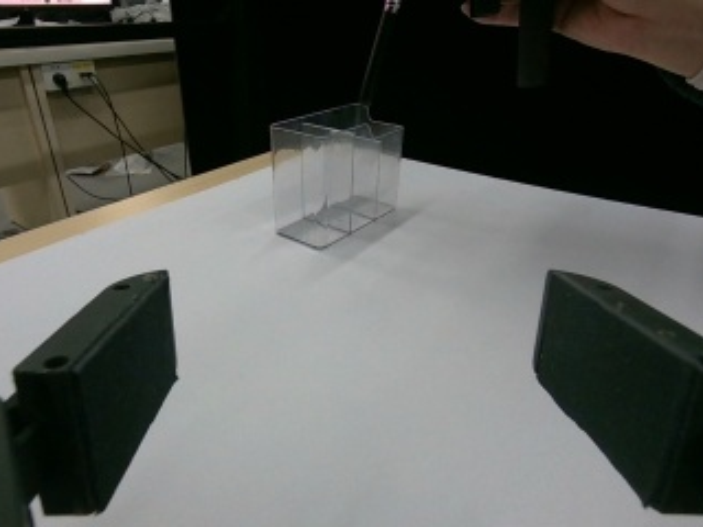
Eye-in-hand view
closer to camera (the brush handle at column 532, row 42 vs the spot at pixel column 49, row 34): brush handle at column 532, row 42
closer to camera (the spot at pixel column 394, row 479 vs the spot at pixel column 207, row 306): spot at pixel column 394, row 479
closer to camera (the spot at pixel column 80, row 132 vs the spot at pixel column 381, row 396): spot at pixel column 381, row 396
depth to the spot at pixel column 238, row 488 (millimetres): 214
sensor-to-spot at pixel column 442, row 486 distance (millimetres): 223
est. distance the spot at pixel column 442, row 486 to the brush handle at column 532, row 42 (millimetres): 323
